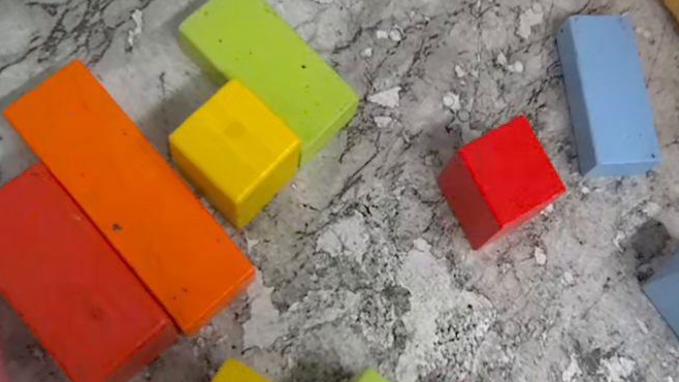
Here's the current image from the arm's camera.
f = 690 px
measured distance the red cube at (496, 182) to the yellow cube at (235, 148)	3 inches.
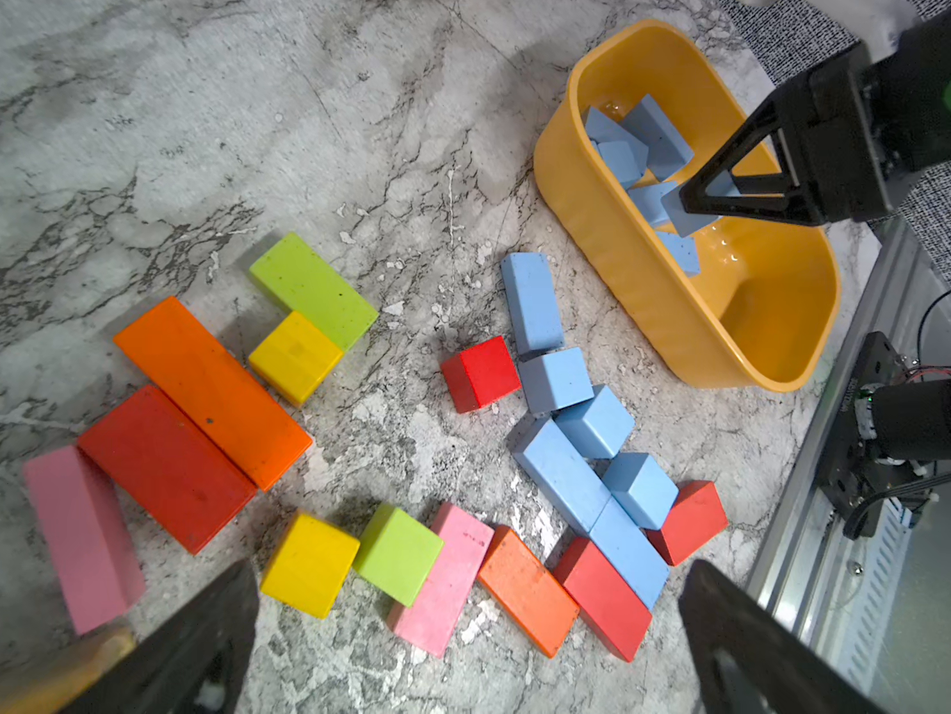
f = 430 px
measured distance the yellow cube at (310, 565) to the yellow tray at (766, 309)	14 inches.
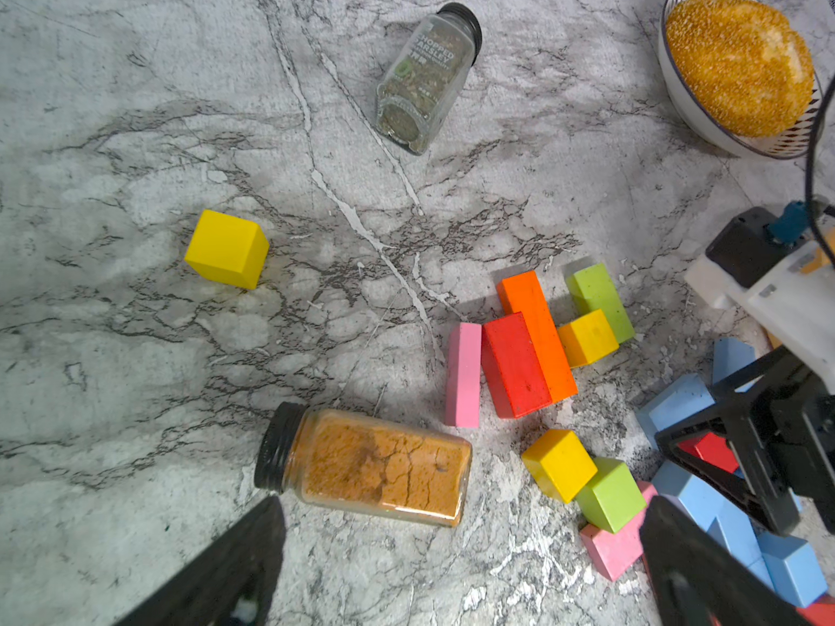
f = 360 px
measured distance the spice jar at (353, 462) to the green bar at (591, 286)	8 inches.
